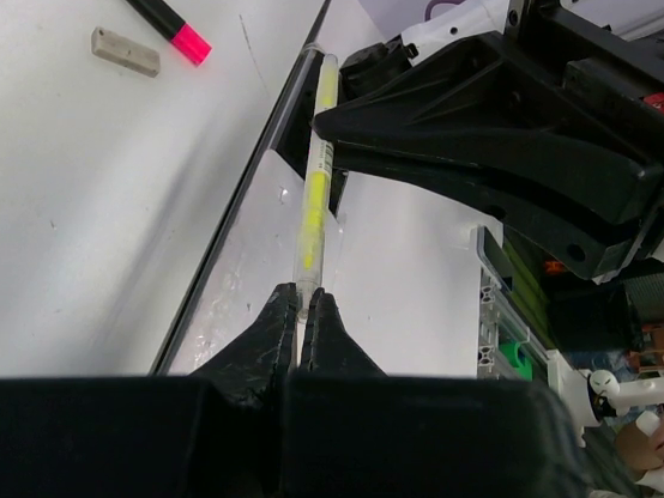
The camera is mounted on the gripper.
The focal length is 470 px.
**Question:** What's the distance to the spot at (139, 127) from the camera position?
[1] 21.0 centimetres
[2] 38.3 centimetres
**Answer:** [2] 38.3 centimetres

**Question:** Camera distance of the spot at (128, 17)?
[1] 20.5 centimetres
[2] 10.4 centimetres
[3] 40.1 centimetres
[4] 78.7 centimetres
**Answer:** [3] 40.1 centimetres

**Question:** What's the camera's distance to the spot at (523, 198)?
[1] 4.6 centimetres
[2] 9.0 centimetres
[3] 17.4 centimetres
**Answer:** [3] 17.4 centimetres

